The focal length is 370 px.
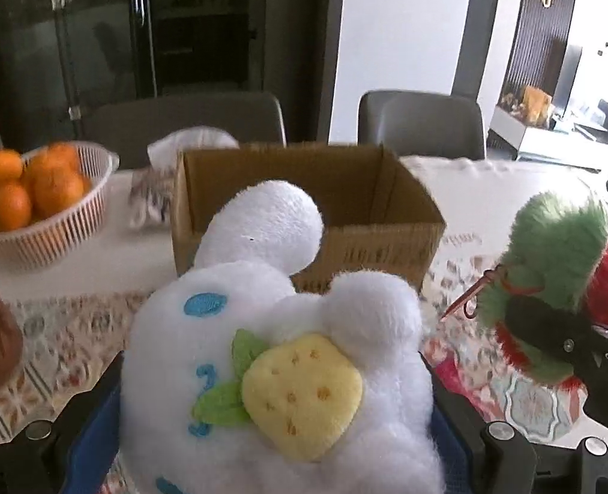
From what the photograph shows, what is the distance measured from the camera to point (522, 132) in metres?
2.288

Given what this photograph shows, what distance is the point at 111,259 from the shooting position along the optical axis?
1.463ft

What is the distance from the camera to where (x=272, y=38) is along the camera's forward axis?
56.98 inches

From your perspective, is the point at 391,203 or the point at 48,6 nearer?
the point at 391,203

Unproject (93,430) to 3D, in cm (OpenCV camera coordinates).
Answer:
(-4.8, 4.2, 6.8)

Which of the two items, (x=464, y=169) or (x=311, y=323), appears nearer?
(x=311, y=323)

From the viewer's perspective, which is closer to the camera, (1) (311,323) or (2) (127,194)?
(1) (311,323)

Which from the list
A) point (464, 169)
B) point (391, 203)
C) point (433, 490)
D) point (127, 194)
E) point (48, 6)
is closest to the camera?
point (433, 490)

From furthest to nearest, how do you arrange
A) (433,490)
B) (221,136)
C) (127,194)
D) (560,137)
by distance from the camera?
(560,137), (127,194), (221,136), (433,490)

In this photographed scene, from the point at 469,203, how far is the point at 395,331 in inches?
25.35

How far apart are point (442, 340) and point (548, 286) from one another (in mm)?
303

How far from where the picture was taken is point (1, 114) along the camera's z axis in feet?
3.812

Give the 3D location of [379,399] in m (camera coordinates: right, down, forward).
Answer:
(0.017, 0.032, 0.073)

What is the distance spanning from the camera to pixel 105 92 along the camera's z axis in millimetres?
1292

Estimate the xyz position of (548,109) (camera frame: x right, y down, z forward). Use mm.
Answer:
(1903, -1053, 2236)

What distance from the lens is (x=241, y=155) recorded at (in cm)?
38.2

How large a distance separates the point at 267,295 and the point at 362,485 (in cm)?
5.1

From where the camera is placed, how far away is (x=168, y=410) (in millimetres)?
76

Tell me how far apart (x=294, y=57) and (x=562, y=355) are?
1.682 m

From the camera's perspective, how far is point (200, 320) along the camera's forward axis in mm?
86

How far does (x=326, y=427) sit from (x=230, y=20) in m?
1.719

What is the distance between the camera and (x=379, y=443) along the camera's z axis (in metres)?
0.068

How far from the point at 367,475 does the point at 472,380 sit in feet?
1.188
